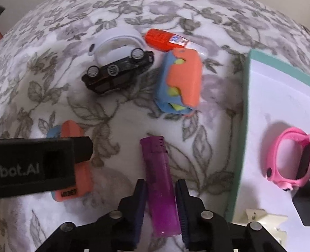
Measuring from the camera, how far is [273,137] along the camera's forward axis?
0.127m

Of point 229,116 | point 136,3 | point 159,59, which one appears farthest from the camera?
point 136,3

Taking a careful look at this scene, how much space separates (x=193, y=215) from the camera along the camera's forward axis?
74 mm

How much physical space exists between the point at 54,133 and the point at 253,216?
0.165 m

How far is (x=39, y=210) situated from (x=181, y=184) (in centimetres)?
14.7

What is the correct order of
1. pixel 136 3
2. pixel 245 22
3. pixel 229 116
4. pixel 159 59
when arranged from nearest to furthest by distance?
pixel 229 116 → pixel 159 59 → pixel 245 22 → pixel 136 3

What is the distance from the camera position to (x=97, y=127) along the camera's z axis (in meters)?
0.150

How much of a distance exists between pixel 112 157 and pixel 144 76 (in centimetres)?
9.0

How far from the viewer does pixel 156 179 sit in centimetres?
11.1

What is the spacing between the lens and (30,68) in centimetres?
20.9

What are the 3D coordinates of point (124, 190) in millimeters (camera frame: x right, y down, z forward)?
(-25, 53, 124)

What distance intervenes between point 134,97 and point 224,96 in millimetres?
89

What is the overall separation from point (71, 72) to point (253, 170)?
23.2cm

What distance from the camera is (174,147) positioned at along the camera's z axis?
0.135m

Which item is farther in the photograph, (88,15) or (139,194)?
(88,15)

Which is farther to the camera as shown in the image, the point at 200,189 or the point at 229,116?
the point at 229,116

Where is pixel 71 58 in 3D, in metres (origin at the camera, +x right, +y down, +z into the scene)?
(-0.119, -0.099, 0.198)

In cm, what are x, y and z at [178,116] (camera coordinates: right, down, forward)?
(2.1, -0.9, 14.7)

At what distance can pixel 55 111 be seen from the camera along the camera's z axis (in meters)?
0.163

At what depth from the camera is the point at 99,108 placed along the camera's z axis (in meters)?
0.158

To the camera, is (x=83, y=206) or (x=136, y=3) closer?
(x=83, y=206)

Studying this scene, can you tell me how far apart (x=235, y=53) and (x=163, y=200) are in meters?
0.188

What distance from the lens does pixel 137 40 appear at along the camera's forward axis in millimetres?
151
